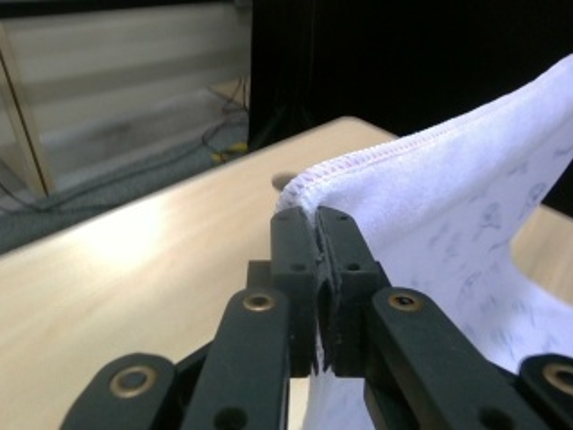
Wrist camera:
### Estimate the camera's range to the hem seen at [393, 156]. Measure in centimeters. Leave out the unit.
13.6

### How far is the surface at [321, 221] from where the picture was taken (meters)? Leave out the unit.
0.098

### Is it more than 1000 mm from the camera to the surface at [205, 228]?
Nope.

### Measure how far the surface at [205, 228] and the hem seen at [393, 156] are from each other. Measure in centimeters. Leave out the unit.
33.7

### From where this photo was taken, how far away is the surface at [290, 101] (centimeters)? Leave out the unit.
151.8

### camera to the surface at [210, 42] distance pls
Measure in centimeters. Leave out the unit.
175.7

